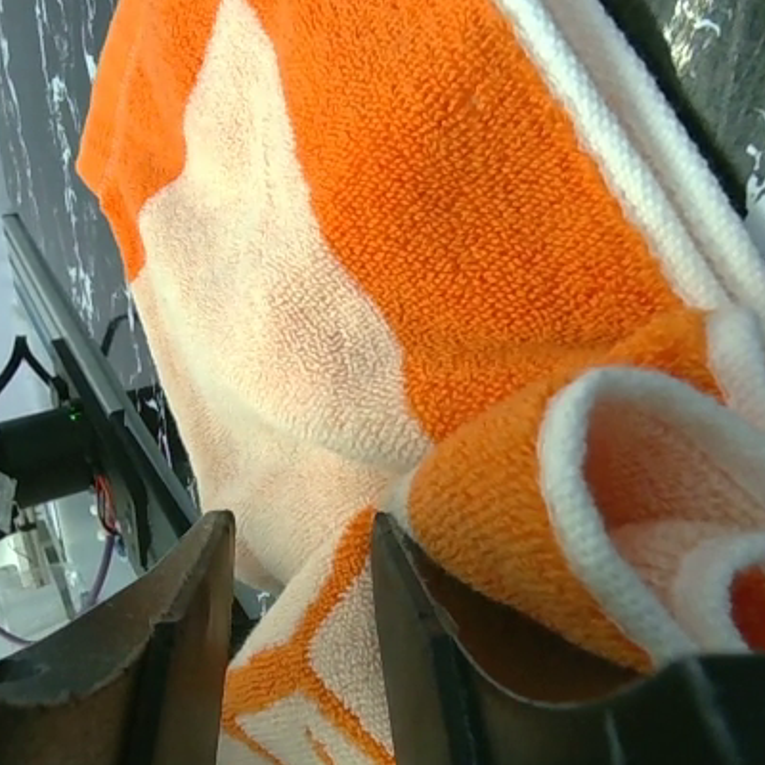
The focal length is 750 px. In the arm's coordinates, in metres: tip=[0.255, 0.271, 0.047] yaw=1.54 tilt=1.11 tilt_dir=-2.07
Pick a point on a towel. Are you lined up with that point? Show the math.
Towel: pixel (450, 287)
Spot straight below the gripper: (381, 501)
Offset right in the picture ≈ 0.011 m
Offset up in the picture ≈ 0.047 m
Picture right, in the arm's axes = (cos(yaw), sin(yaw)) = (cos(1.54), sin(1.54)) = (0.031, 1.000)
Picture up, in the arm's axes = (-sin(yaw), cos(yaw)) = (-1.000, 0.031)
Move = offset right * picture right + offset up * picture up = 0.011 * (0.031, 1.000) + 0.047 * (-1.000, 0.031) = (-0.047, 0.012) m
Goal = tip + move = (0.255, 0.271) + (-0.047, 0.012) = (0.208, 0.283) m
Length of the move = sqrt((-0.047)^2 + 0.012^2) = 0.049 m
Lined up (within 0.02 m)? 0.049 >= 0.02, so no
